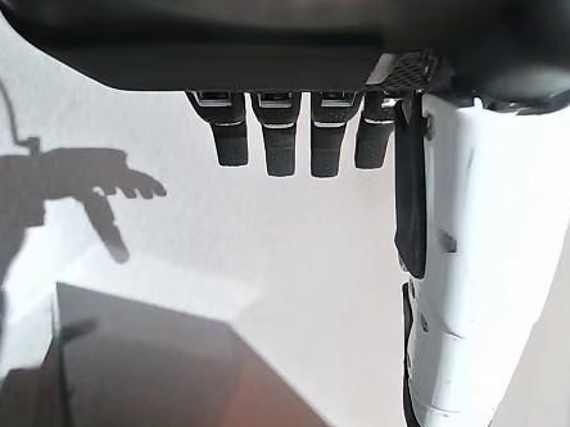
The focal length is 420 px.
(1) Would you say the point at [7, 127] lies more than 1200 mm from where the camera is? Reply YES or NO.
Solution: NO
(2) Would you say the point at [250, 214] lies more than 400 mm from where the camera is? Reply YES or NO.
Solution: YES
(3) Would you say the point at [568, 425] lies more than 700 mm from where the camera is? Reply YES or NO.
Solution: YES
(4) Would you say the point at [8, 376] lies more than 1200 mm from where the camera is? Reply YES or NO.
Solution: NO
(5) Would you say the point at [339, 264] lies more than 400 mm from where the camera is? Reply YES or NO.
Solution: YES
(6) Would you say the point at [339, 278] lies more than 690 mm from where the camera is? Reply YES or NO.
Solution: YES
